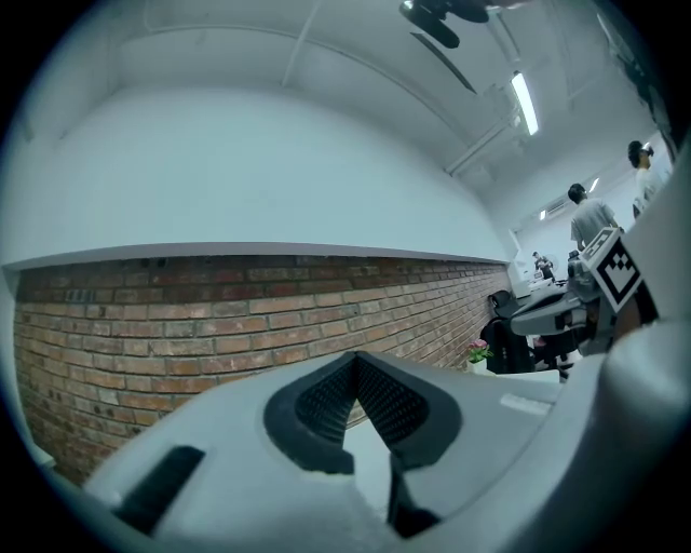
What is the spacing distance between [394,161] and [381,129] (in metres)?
0.61

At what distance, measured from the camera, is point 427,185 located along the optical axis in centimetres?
122.1

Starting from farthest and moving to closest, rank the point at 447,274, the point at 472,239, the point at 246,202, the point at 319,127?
the point at 472,239 > the point at 447,274 > the point at 319,127 > the point at 246,202

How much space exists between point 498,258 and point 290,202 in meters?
2.57

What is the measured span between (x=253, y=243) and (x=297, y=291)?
0.772ft

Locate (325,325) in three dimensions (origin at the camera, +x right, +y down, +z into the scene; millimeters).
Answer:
(-92, 197, 596)

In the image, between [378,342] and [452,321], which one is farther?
[452,321]

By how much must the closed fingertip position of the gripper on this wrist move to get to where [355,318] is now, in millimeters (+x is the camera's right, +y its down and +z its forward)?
(16, 132, 556)

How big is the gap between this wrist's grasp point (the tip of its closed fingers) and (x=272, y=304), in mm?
509

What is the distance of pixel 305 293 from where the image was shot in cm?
60.2

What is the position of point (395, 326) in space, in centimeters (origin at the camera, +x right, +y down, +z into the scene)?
(22.0, 25.5, 74.7)

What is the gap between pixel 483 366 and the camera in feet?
1.67

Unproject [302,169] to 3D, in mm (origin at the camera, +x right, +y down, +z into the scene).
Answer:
(-202, -450, 616)

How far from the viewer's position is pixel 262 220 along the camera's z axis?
1.519ft

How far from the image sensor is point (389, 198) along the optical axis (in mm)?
842

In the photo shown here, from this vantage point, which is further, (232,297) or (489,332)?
(489,332)

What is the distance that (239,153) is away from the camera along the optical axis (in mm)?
489

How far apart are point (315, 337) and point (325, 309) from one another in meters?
0.11

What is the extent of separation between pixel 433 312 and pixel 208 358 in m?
1.08

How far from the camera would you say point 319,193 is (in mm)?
609

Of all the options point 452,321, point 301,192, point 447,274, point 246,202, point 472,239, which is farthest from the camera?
point 472,239

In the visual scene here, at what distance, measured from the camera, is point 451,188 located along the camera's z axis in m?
1.64

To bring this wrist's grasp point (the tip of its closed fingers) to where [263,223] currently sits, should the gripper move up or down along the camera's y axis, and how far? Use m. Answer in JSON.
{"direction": "up", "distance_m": 0.212}

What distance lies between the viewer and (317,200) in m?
0.60

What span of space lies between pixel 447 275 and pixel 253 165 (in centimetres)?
135.2

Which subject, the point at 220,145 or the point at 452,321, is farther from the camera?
the point at 452,321

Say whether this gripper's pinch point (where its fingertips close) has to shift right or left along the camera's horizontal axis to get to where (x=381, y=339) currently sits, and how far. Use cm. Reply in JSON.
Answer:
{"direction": "right", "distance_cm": 13.3}
